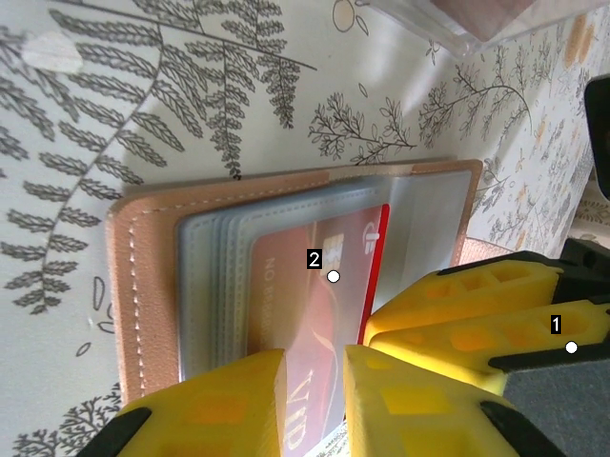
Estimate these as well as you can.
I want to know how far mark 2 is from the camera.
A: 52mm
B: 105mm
B
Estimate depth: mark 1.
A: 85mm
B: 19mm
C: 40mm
A
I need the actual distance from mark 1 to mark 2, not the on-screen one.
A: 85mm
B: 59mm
B
